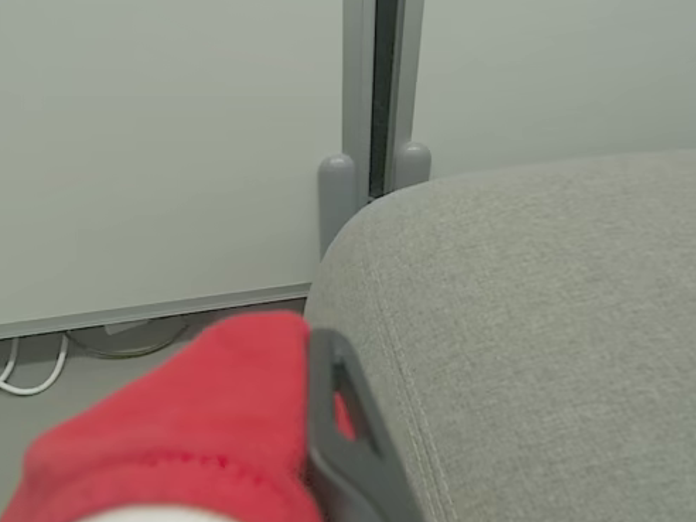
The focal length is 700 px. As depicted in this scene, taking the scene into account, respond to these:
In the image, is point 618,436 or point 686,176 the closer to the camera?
point 618,436

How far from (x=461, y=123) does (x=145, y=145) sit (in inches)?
12.73

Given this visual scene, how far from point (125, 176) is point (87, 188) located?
4.0 centimetres

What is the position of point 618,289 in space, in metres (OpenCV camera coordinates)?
(0.130, 0.014, 0.340)

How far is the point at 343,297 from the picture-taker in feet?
1.36

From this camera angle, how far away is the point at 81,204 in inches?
26.83

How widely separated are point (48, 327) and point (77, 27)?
337mm

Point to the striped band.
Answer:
(174, 519)

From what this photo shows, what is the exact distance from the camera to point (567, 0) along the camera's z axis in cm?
68.5

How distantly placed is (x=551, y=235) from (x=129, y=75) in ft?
1.37

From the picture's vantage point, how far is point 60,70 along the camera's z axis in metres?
0.61

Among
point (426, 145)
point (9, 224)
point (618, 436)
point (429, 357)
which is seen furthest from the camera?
point (426, 145)

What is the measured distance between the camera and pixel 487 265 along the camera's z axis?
0.37m

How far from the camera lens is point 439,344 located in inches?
13.12

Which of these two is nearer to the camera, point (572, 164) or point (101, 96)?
point (572, 164)

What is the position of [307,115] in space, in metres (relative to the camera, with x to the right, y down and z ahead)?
(-0.041, -0.141, 0.686)

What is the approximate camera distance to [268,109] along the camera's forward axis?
0.67m

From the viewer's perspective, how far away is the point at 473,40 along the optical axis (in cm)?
68.9
